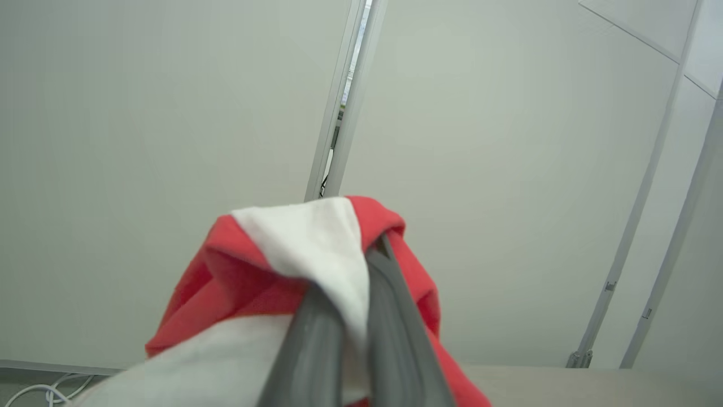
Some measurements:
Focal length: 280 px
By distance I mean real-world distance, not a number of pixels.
Input: Report the point-to-point distance between the point at (575, 392) and the point at (292, 106).
Output: 772 millimeters
Input: Report the point-to-point distance between the point at (212, 21) and the point at (624, 360).
Output: 1593 millimeters
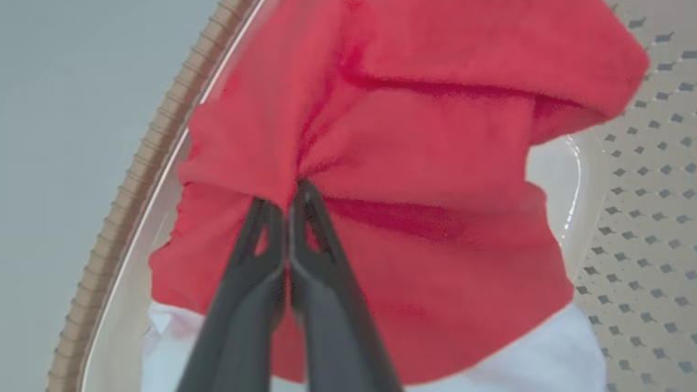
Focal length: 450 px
Input: Report the point-to-point distance between the point at (666, 71) and the point at (39, 45).
Output: 409 millimeters
Input: Report the point-to-point distance between the point at (200, 51) and the point at (92, 299).
Output: 100 millimeters
